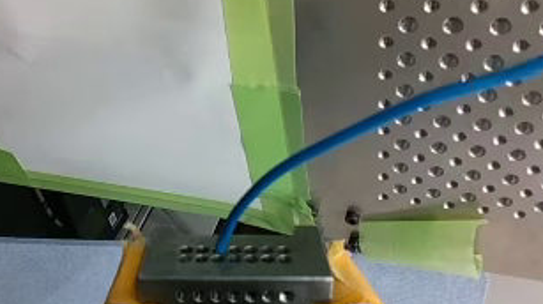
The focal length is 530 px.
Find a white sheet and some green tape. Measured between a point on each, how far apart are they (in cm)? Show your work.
White sheet: pixel (94, 52), depth: about 35.9 cm
Green tape: pixel (432, 246), depth: about 36.2 cm
Offset in the image plane: about 26.3 cm
Depth offset = 36.2 - 35.9 = 0.3 cm
Straight-line distance = sqrt(offset in the image plane^2 + depth offset^2) = sqrt(26.3^2 + 0.3^2) = 26.3 cm
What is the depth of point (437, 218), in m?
0.355
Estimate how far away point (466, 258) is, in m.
0.353
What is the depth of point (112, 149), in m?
0.430
